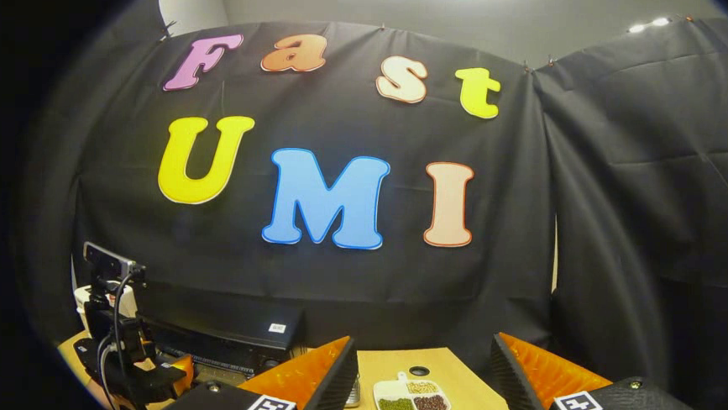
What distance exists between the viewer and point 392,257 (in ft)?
2.46

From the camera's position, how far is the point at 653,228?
0.41 meters

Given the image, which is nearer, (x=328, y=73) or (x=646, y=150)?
(x=646, y=150)

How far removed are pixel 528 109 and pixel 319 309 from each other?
1.14 m

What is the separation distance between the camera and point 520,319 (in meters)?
0.73

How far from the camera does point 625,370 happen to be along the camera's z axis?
338mm

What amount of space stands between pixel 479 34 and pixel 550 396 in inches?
65.25

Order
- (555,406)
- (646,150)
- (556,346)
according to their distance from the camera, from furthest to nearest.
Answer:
(556,346)
(646,150)
(555,406)

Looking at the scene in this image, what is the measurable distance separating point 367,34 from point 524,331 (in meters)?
1.41

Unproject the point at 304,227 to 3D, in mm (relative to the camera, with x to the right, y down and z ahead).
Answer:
(-166, 66, 735)

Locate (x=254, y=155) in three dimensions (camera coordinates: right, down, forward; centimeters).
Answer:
(-32.7, -16.6, 74.4)

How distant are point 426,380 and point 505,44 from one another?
5.596 feet

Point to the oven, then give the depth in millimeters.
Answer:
(233, 327), 413 millimeters

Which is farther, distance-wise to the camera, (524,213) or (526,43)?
(526,43)

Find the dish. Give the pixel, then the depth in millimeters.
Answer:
[411, 401], 402 millimeters

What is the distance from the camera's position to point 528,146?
2.796ft

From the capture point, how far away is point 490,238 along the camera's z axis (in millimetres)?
803

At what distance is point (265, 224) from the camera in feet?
2.36

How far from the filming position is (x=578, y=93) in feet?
2.44
